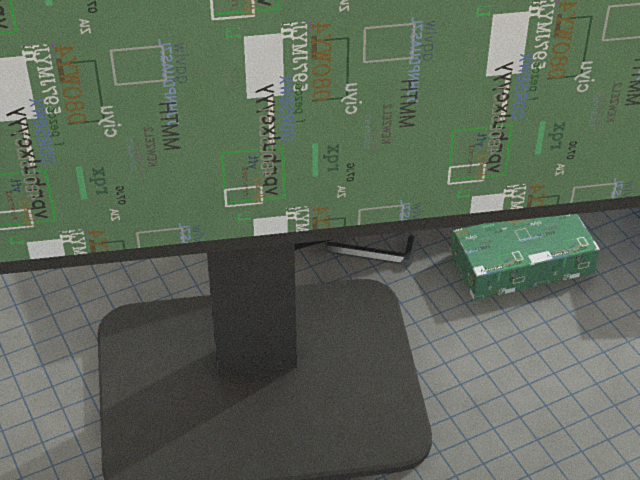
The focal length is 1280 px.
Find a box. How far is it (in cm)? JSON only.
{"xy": [522, 254], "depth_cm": 95.1}
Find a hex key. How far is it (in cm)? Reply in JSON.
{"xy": [376, 253], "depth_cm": 97.9}
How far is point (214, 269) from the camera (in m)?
0.815
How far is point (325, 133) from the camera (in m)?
0.735
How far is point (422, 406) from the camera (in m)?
0.874
